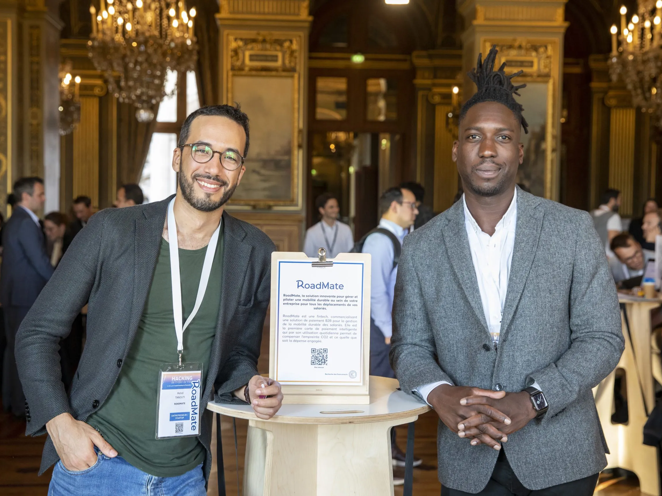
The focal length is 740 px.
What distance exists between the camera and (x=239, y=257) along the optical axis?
2.13 meters

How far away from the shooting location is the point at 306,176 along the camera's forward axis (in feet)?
35.8

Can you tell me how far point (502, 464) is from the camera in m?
1.98

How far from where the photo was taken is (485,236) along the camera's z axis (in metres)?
2.07

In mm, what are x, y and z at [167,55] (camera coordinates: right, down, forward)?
(-2015, -2374, 9029)

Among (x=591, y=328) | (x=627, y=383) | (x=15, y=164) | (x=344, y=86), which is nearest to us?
(x=591, y=328)

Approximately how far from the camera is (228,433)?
5.20m

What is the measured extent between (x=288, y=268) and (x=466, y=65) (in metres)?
7.67

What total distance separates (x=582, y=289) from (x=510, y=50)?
7.52 metres

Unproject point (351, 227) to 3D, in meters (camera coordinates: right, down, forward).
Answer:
(0.47, -0.46, 16.47)

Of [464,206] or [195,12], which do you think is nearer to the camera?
[464,206]

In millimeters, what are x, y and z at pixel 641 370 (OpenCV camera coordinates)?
(1859, 735, 4416)

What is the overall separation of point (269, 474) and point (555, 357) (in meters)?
0.85

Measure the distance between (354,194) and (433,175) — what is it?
3600 millimetres

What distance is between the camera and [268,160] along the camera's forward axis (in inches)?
379

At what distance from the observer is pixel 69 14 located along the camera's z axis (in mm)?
13561

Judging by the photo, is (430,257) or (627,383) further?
(627,383)

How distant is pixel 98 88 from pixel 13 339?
9.01 meters

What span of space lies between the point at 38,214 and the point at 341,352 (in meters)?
7.18

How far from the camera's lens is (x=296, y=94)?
9592mm

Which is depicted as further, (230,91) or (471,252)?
(230,91)

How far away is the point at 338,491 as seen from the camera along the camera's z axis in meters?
2.13

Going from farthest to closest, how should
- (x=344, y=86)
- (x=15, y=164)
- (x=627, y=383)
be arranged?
(x=344, y=86) → (x=15, y=164) → (x=627, y=383)
